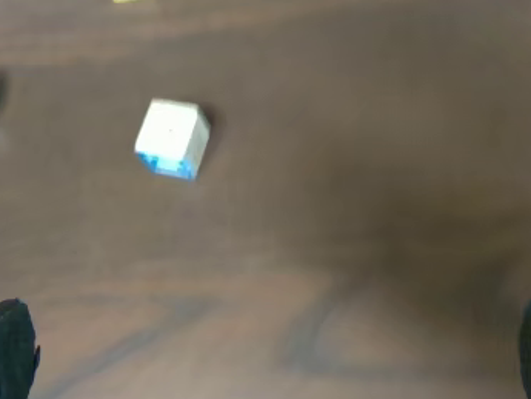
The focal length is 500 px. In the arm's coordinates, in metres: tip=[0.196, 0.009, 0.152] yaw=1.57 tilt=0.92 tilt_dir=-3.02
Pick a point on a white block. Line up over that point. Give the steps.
White block: pixel (173, 139)
Where the gripper would land: (324, 385)
Gap right in the image ~ -0.077 m
Gap up in the image ~ 0.125 m
Image right, in the arm's axes = (cos(yaw), sin(yaw)) = (cos(1.57), sin(1.57)) = (0.001, 1.000)
Image up, in the arm's axes = (-sin(yaw), cos(yaw)) = (-1.000, 0.001)
Move = gap right * image right + gap up * image up = -0.077 * (0.001, 1.000) + 0.125 * (-1.000, 0.001) = (-0.125, -0.077) m
Target = tip + move = (0.196, 0.009) + (-0.125, -0.077) = (0.071, -0.068) m
Length of the move = sqrt((-0.125)**2 + (-0.077)**2) = 0.147 m
Lined up already (within 0.02 m)? 0.147 >= 0.02, so no
